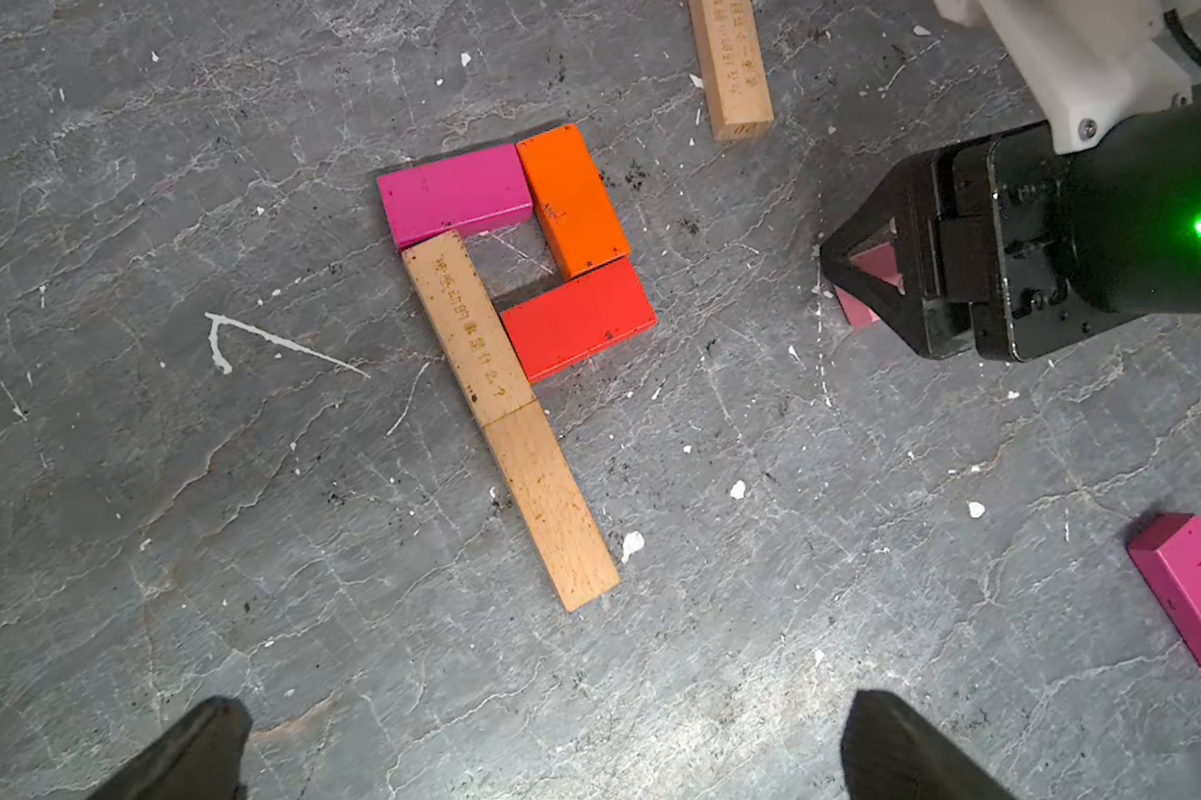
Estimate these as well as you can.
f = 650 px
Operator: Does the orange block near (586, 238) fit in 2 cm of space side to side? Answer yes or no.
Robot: No
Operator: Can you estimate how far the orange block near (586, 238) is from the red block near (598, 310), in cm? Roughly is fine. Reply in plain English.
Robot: ~3 cm
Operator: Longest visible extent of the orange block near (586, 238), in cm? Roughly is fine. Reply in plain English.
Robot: 6 cm, roughly.
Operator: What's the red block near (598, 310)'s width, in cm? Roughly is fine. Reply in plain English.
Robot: The red block near (598, 310): about 3 cm.
